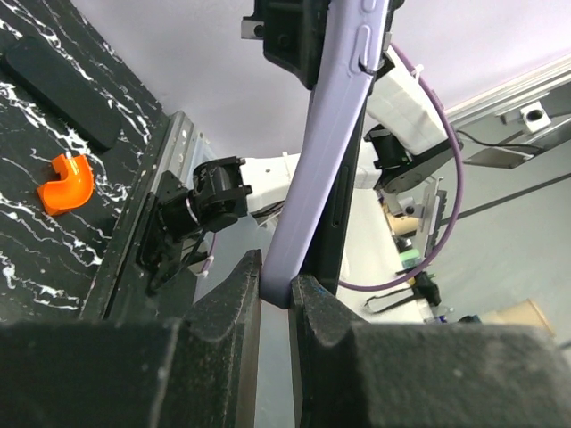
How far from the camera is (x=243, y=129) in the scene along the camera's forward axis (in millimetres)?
767

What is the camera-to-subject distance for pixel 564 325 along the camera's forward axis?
2115 millimetres

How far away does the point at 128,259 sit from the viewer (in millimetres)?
446

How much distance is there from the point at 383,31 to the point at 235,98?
649mm

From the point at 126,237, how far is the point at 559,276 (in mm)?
2764

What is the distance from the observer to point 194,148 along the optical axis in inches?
28.47

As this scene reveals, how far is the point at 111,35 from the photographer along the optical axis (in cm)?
58.7

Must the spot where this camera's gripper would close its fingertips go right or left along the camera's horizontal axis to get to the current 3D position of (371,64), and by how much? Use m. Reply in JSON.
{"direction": "right", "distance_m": 0.028}

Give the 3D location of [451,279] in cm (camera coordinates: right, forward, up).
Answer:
(127.9, 256.7, -46.3)

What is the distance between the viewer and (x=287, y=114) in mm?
743

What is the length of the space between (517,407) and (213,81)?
717 mm

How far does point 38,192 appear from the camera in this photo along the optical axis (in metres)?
0.364

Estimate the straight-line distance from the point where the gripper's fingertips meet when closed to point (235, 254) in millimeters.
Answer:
566

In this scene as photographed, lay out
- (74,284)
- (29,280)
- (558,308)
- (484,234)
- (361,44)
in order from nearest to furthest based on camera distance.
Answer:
1. (361,44)
2. (29,280)
3. (74,284)
4. (558,308)
5. (484,234)

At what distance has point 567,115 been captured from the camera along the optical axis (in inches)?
26.86

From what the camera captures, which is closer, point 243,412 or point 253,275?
point 243,412

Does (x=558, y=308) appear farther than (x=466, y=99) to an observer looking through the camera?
Yes

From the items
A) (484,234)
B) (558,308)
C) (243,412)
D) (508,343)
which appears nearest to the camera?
(508,343)

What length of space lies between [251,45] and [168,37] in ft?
0.475

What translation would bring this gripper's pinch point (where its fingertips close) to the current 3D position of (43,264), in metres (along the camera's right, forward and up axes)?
(-0.230, 0.191, -0.029)

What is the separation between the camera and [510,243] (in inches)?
99.62

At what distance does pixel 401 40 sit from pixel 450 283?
7.605 ft

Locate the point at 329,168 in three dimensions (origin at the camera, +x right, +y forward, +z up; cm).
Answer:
(1.5, 10.4, 1.4)

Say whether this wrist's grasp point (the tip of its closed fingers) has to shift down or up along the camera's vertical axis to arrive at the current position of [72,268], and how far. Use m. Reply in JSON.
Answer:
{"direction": "down", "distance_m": 0.037}

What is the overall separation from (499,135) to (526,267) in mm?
2113

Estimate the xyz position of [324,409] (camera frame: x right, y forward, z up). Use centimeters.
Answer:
(0.8, 5.8, -3.2)

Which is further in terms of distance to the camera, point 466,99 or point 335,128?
point 466,99
